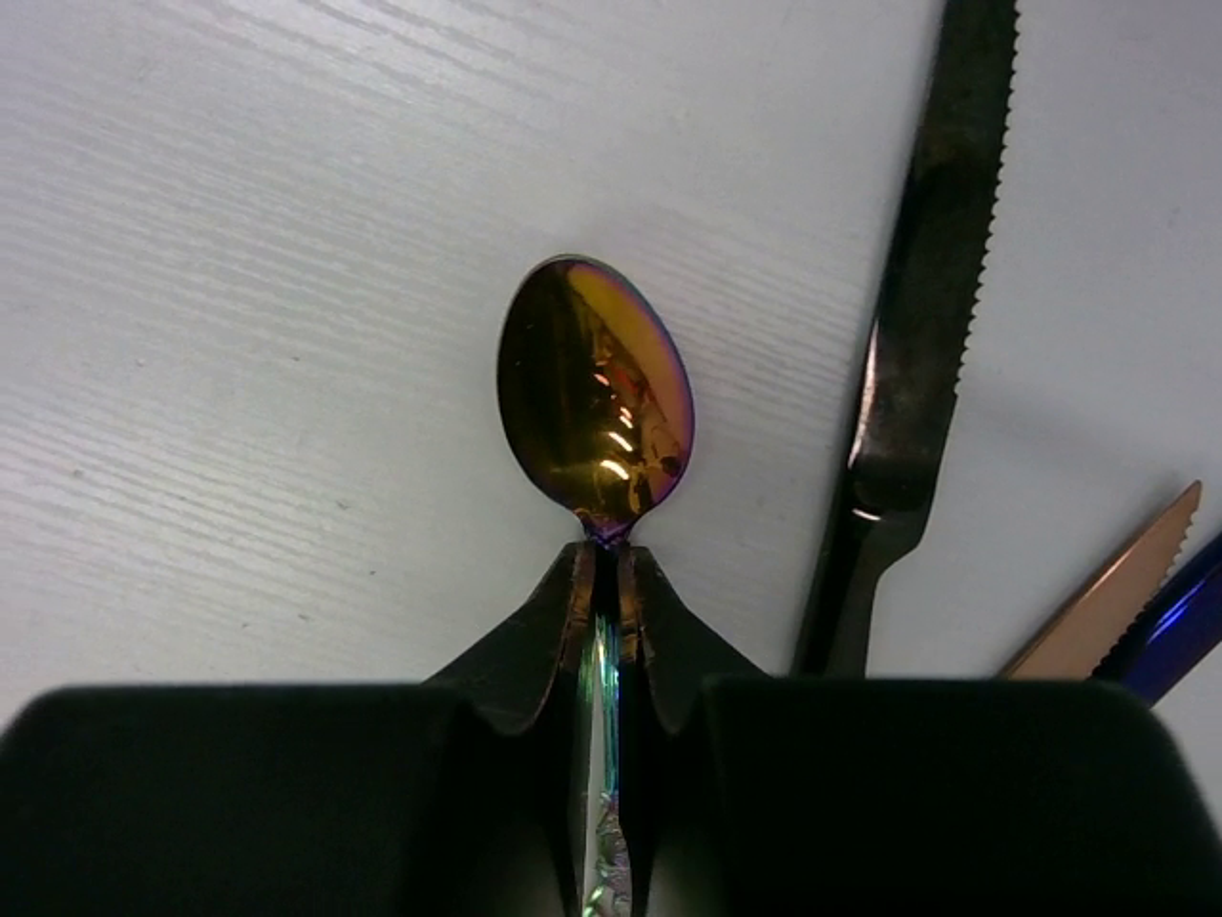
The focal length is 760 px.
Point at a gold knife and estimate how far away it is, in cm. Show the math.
Location: (1079, 635)
Endpoints: (1094, 573), (1136, 612)
Span in the image = sqrt((1136 - 1094)^2 + (612 - 573)^2) = 57 px
True span: about 1.3 cm
Depth = focal length * true span / span in the image = 760 * 1.3 / 57 = 17.3 cm
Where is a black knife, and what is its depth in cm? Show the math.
Location: (936, 258)
Endpoints: (872, 329), (963, 350)
Span in the image = sqrt((963 - 872)^2 + (350 - 329)^2) = 93 px
True span: about 1.8 cm
Depth = focal length * true span / span in the image = 760 * 1.8 / 93 = 14.7 cm
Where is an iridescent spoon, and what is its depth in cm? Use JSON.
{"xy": [592, 377], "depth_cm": 12.6}
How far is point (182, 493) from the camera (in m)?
0.139
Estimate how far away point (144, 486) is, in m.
0.138
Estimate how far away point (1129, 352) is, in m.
0.146
